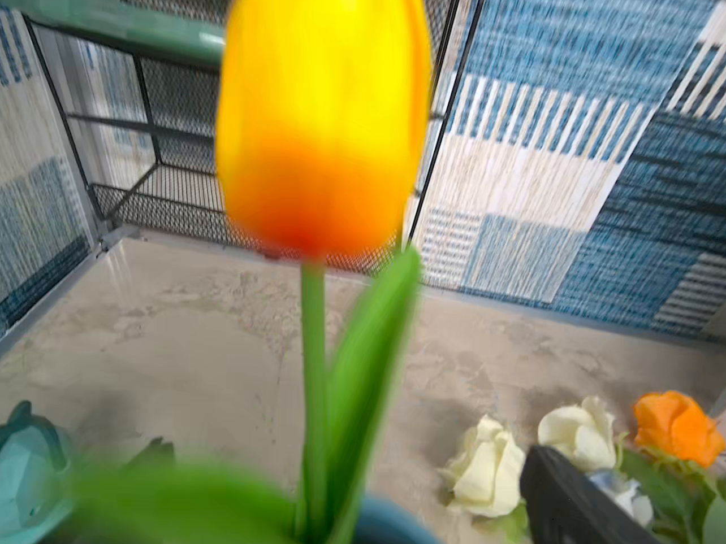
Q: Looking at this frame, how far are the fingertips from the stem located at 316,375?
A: approx. 3 centimetres
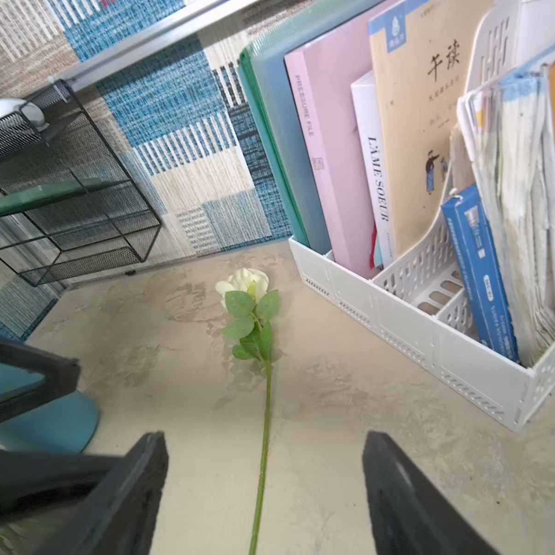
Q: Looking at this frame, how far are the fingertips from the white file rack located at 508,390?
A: approx. 27 centimetres
